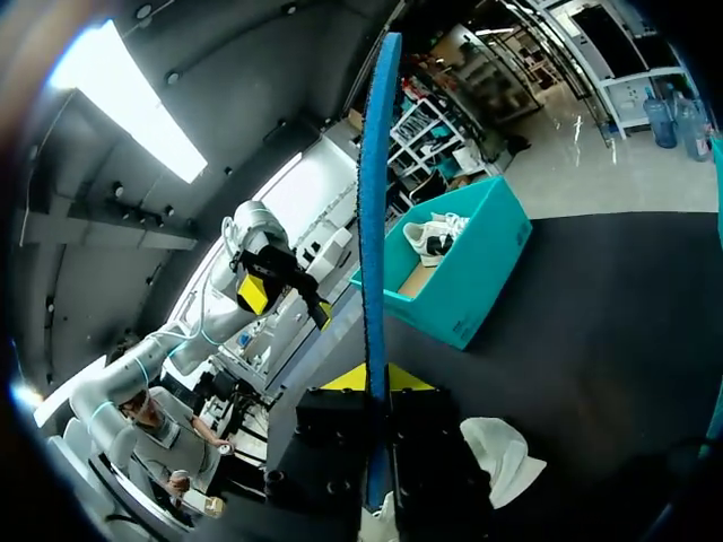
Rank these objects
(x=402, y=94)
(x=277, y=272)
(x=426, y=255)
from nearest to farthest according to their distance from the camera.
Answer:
(x=277, y=272) < (x=426, y=255) < (x=402, y=94)

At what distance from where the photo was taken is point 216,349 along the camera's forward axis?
536mm

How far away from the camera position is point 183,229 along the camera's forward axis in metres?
3.347

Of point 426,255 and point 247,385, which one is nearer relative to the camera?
point 426,255

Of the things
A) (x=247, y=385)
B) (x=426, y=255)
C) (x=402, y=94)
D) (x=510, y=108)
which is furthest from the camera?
(x=510, y=108)

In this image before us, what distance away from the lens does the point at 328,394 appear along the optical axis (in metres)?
0.079

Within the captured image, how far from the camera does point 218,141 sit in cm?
272.4

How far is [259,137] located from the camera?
3.689 metres

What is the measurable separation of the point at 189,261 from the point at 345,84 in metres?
4.620

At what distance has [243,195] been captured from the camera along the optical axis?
4000 millimetres

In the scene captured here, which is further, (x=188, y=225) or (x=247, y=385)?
(x=188, y=225)

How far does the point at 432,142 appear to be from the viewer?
3.167 meters

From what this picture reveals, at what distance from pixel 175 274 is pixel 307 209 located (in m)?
3.244

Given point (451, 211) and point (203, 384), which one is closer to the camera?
point (451, 211)

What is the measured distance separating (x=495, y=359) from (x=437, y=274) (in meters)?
0.155

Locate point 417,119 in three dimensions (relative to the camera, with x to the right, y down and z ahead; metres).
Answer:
(0.544, -2.291, 2.843)

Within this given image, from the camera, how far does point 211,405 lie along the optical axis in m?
3.648

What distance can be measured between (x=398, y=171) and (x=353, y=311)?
4.386 meters

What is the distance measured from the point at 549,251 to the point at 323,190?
4687 millimetres

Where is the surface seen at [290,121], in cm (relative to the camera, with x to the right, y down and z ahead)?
(-191.5, -337.7, 404.9)

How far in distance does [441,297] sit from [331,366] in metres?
0.507

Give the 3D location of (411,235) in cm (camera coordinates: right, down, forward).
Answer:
(8.6, -11.4, 62.7)

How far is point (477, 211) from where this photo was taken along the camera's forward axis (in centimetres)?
35.2
